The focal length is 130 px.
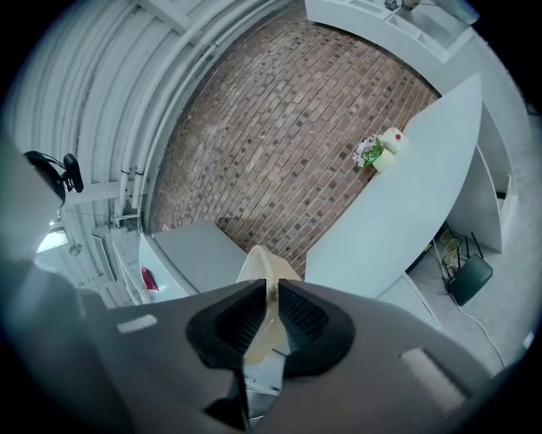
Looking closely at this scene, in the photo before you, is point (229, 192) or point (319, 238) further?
point (229, 192)

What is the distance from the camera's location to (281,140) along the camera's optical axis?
745 mm

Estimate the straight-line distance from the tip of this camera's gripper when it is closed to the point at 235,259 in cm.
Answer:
76.0

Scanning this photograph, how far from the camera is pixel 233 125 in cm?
81.4

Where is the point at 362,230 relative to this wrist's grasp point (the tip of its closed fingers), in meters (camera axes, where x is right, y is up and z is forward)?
(0.363, 0.002, 0.330)

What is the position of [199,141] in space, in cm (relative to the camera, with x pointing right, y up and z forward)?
(-61.0, 64.7, 92.3)

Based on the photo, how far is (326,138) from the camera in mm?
666

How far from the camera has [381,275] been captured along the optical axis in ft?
0.796

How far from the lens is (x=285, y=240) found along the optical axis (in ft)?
2.844

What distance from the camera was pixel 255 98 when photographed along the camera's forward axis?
725 millimetres

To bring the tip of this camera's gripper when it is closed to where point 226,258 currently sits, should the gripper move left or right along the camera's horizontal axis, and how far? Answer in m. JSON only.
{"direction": "left", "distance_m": 0.271}

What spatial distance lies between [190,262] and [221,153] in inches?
30.54

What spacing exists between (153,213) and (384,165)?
226.2cm

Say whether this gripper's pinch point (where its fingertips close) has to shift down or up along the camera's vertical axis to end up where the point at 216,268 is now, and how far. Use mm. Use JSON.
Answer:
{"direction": "down", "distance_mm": 229}

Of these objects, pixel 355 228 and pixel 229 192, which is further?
pixel 229 192

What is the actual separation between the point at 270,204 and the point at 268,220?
0.112m

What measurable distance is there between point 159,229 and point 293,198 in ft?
5.532

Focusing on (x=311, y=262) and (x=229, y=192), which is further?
(x=229, y=192)

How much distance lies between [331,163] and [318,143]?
144mm

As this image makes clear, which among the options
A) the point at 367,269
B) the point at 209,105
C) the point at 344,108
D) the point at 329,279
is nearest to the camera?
the point at 367,269

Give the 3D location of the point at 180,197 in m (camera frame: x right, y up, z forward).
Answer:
(-0.881, 0.194, 1.102)

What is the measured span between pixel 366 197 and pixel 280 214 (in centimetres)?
51.1

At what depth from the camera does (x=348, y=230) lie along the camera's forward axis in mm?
532

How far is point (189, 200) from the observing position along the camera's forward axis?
1.072 meters

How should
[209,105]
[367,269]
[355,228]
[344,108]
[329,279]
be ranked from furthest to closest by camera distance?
[209,105]
[344,108]
[355,228]
[329,279]
[367,269]

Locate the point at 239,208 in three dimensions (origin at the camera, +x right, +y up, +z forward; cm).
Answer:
(-23.4, 5.8, 92.9)

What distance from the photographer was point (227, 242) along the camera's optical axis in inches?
34.83
